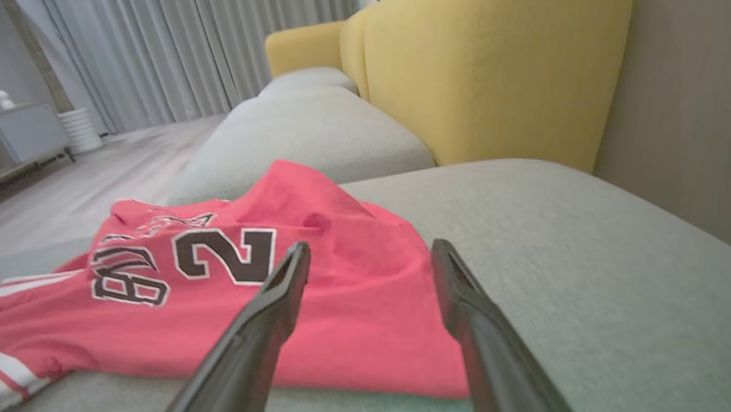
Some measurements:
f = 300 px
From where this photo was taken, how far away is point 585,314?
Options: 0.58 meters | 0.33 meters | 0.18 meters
0.18 meters
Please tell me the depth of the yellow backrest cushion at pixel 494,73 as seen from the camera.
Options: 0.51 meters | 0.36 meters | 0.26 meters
0.51 meters
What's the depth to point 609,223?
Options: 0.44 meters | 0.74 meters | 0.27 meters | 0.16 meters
0.27 meters
